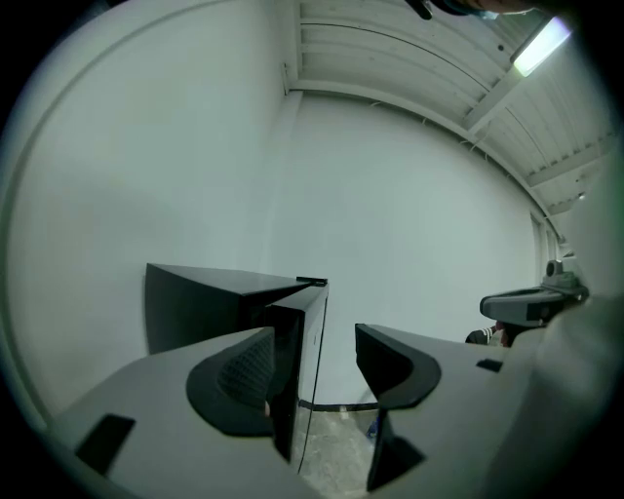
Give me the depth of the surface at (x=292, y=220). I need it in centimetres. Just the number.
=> 89
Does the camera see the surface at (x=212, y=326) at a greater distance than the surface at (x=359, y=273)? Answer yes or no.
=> no
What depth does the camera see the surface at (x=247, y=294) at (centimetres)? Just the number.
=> 16
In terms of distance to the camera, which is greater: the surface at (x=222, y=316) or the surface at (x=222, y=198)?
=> surface at (x=222, y=198)
